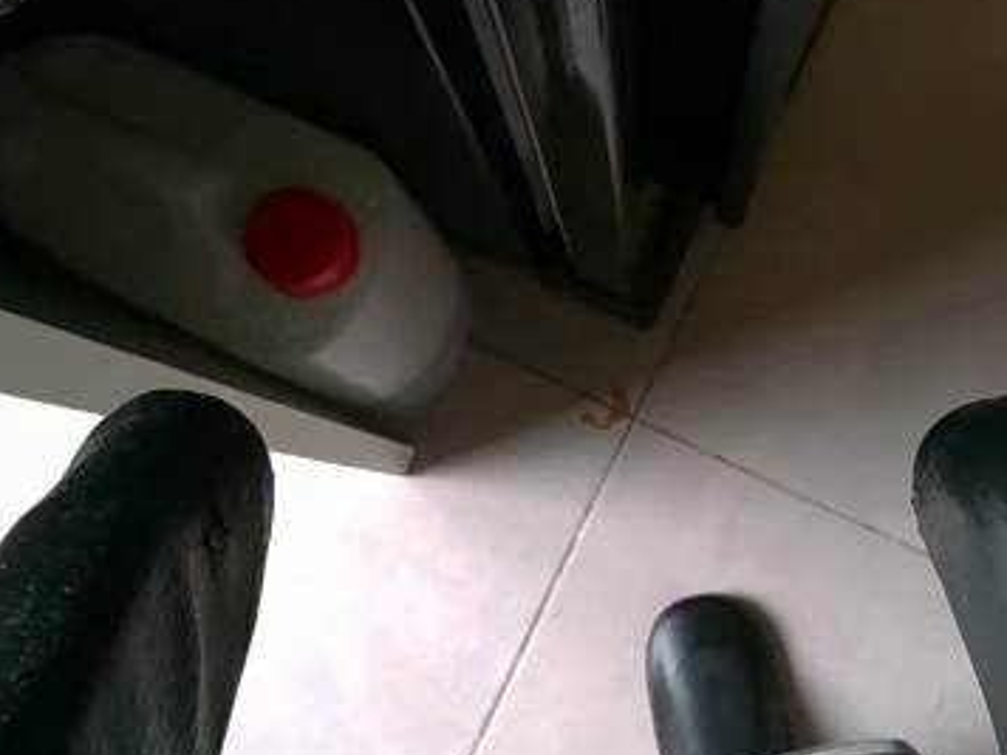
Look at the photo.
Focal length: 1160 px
Tell me the width of the red cap near (x=301, y=241) in the real world. Measure in m.
=> Approximately 0.042 metres
